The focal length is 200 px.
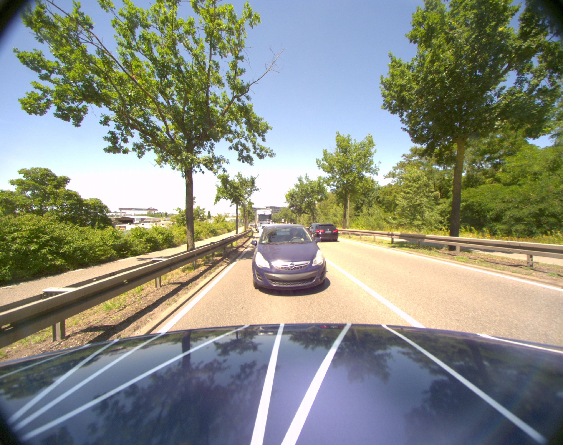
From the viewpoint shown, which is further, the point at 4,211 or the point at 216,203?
the point at 216,203

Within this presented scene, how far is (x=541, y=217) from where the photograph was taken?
12.9m

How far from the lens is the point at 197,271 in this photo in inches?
257

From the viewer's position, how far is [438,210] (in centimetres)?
2134

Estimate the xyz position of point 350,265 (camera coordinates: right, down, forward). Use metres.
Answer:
(2.51, 1.48, 7.26)

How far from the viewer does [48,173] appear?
11.3 metres

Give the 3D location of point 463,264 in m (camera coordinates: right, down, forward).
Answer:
(5.69, 1.27, 6.23)

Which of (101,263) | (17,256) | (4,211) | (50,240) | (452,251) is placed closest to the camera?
(17,256)

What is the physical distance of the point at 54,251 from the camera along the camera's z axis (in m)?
5.77

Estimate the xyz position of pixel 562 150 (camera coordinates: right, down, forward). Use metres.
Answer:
(17.21, -4.55, 12.15)

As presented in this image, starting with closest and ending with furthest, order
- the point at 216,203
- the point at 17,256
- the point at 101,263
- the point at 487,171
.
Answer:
1. the point at 17,256
2. the point at 101,263
3. the point at 216,203
4. the point at 487,171

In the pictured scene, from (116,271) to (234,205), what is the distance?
1319 centimetres

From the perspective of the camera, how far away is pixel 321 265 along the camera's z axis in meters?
4.47

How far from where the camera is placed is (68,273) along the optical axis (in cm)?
598

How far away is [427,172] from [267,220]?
23337mm

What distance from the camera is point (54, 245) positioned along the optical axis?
19.2 feet

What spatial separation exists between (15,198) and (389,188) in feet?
127

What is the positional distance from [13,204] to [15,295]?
947cm

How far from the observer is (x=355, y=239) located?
15.6 metres

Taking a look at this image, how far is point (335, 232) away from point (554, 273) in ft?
28.1

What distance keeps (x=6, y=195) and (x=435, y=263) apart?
64.0 ft

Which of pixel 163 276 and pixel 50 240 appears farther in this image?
pixel 50 240

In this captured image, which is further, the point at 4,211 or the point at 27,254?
the point at 4,211
